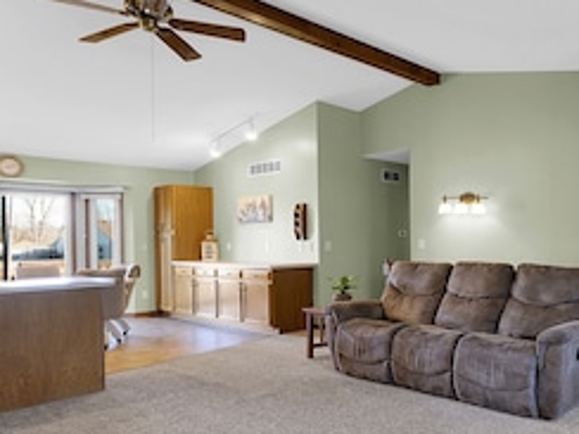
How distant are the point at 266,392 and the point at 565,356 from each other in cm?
227

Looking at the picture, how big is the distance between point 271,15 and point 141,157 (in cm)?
458

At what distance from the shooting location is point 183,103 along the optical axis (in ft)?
22.5

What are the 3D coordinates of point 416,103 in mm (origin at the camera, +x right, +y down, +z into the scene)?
(1547, -1337, 6406)

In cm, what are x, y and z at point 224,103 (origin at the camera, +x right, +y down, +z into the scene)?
(-63, -132, 697)

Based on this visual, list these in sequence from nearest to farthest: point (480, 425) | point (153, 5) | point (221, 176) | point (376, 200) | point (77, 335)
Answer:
point (480, 425), point (153, 5), point (77, 335), point (376, 200), point (221, 176)

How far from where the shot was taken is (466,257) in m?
5.72

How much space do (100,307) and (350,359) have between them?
1983 mm

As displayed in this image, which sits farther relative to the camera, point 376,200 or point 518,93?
point 376,200

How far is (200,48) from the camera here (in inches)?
222

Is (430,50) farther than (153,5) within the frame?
Yes

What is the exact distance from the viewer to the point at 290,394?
4278mm

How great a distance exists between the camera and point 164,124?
752 centimetres

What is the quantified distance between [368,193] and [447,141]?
5.64 feet

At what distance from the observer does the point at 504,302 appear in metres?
4.19

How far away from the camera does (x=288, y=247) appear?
24.9 feet

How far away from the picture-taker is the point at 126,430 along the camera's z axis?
3.76 meters

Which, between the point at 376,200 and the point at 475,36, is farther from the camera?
the point at 376,200

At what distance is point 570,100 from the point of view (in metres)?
4.86

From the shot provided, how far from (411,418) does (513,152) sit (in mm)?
3066

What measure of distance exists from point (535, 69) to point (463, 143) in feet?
3.55

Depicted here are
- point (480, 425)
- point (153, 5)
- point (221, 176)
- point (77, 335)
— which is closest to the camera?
point (480, 425)

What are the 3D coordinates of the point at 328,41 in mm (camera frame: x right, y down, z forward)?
(425, -1571, 5124)
